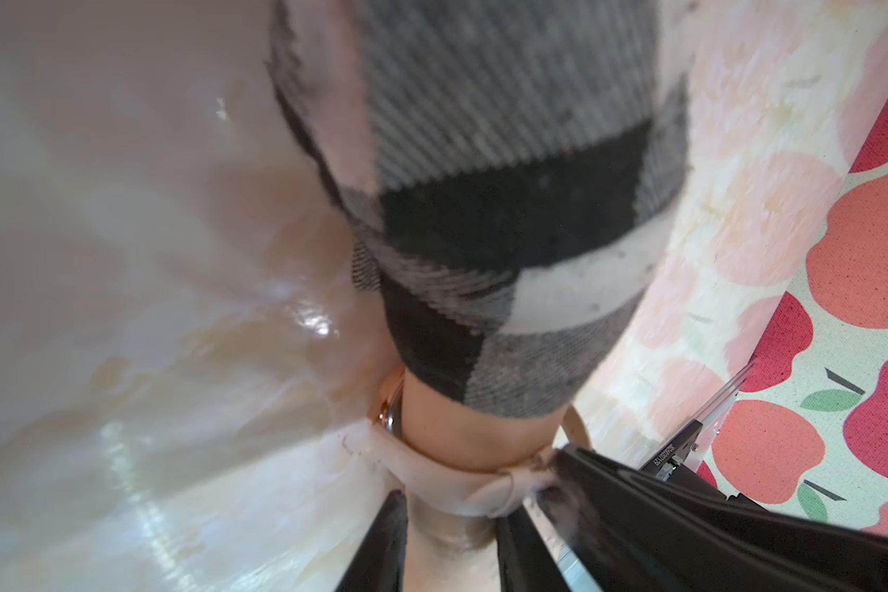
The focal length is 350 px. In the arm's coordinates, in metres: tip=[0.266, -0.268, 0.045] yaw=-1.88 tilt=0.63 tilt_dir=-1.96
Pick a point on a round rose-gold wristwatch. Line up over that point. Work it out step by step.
Round rose-gold wristwatch: at (389, 412)
Where the gripper would land: (456, 507)
Offset right in the picture ~ -0.005 m
Offset up in the picture ~ 0.017 m
Picture right, in the arm's axes = (cos(yaw), sin(yaw)) = (cos(-1.88), sin(-1.88)) = (-0.304, -0.953)
Picture up, in the arm's axes = (-sin(yaw), cos(yaw)) = (0.953, -0.304)
Move = offset right * picture right + offset up * picture up = -0.005 * (-0.304, -0.953) + 0.017 * (0.953, -0.304) = (0.018, 0.000) m
New position = tip + move = (0.266, -0.268) + (0.018, 0.000) = (0.284, -0.268) m
Length of the move = sqrt(0.018**2 + 0.000**2) = 0.018 m
Lined up already (within 0.02 m)? 0.018 < 0.02, so yes
